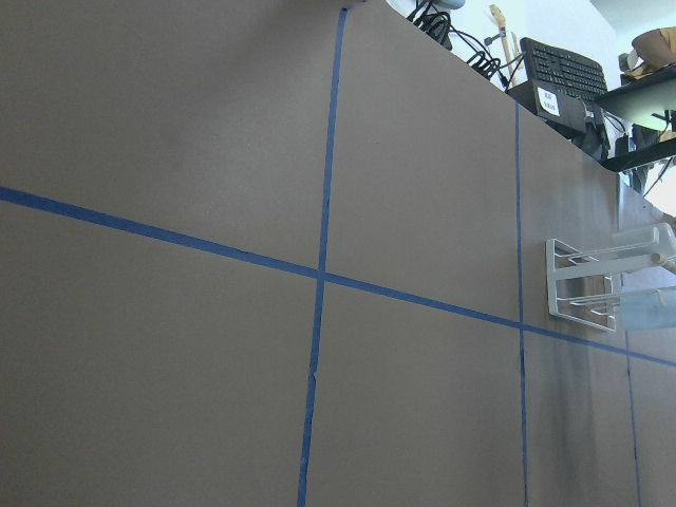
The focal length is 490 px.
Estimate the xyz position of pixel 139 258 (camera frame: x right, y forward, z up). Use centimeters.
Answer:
(-16.4, 40.6, -0.2)

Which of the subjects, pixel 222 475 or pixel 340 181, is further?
pixel 340 181

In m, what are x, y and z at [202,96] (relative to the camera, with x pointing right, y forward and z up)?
(-0.130, 0.467, 0.152)

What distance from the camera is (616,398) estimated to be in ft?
3.058

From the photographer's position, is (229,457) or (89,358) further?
(229,457)

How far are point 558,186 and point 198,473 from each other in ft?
2.624

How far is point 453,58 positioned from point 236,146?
0.439m

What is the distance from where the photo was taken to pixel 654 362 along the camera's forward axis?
3.559 feet

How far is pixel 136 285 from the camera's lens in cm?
40.0

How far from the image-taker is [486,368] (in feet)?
2.244

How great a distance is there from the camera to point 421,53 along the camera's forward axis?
70.7 centimetres

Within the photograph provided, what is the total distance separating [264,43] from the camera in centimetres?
52.5

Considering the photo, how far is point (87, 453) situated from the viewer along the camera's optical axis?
14.07 inches

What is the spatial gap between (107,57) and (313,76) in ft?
0.745

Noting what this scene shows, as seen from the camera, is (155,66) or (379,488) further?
(379,488)

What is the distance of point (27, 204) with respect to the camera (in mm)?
360

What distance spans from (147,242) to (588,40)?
148.7 centimetres

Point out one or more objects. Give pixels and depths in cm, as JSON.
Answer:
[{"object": "rack", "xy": [549, 279], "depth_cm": 83.3}]
